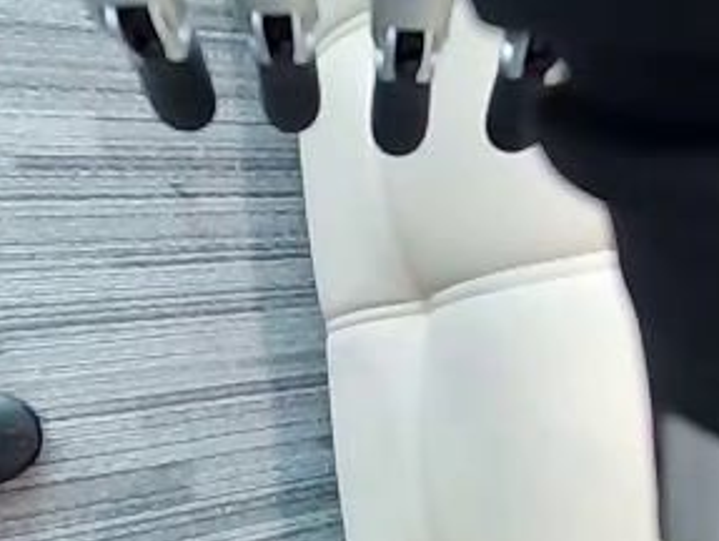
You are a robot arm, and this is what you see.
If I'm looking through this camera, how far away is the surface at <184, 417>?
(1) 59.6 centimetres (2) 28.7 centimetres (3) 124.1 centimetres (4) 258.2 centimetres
(1) 59.6 centimetres
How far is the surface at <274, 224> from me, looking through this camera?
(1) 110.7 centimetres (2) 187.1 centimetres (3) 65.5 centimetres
(3) 65.5 centimetres
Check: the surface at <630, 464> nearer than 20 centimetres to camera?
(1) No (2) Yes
(1) No
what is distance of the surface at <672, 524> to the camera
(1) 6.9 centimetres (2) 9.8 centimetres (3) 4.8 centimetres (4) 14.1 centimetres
(1) 6.9 centimetres
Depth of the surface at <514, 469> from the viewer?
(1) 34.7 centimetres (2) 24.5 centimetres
(1) 34.7 centimetres
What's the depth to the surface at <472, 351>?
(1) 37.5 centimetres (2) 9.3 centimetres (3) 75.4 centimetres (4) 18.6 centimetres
(1) 37.5 centimetres
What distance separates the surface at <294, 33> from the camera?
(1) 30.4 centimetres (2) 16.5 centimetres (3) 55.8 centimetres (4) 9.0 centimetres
(2) 16.5 centimetres
